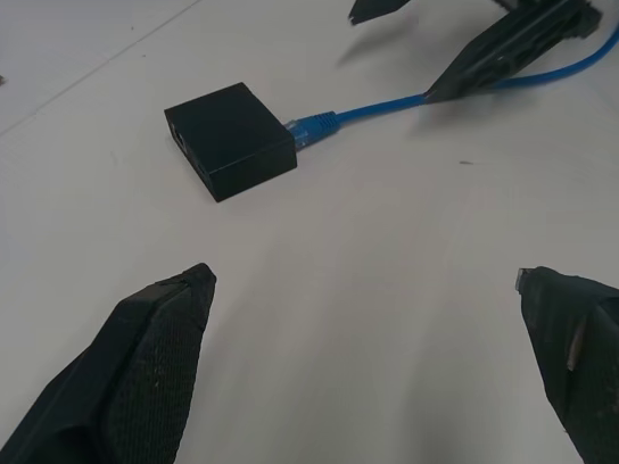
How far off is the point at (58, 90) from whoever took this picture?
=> From the viewpoint of this photo, the point at (58, 90) is 268 millimetres away.
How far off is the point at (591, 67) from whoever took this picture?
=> From the viewpoint of this photo, the point at (591, 67) is 263 millimetres away.
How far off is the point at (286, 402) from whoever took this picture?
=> From the viewpoint of this photo, the point at (286, 402) is 148 millimetres away.
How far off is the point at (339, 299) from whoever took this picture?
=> From the viewpoint of this photo, the point at (339, 299) is 171 millimetres away.
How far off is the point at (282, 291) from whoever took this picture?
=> From the viewpoint of this photo, the point at (282, 291) is 175 millimetres away.
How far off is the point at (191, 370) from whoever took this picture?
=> From the viewpoint of this photo, the point at (191, 370) is 89 millimetres away.
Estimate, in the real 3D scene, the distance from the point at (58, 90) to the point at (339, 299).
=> The segment joining the point at (58, 90) and the point at (339, 299) has a length of 214 millimetres.
